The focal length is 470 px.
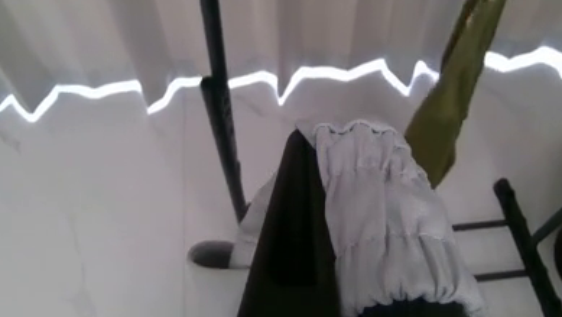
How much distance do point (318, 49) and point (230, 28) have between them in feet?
0.947

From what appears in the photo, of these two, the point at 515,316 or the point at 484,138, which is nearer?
the point at 515,316

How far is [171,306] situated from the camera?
3.757 ft

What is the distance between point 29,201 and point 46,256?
0.586ft

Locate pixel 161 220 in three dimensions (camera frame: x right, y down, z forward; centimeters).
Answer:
(-31.8, 16.5, 126.1)

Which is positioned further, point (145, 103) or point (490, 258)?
point (145, 103)

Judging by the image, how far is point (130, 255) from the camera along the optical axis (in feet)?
3.974

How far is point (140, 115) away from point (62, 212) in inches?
14.19

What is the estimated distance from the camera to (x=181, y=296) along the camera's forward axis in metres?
1.158

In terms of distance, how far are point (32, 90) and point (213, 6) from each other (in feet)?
3.763

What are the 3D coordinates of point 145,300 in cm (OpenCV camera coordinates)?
(-33.0, 34.5, 115.4)

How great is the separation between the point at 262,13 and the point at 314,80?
0.320 meters

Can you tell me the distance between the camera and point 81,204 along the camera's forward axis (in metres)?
1.287

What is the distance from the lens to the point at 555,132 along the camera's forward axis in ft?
4.632

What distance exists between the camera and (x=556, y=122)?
1.430m

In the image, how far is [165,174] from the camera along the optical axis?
133.6cm

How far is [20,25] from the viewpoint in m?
1.235

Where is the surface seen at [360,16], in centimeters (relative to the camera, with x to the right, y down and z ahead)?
(22.6, -40.1, 132.6)

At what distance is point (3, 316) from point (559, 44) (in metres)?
1.773

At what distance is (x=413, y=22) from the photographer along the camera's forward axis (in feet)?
4.299
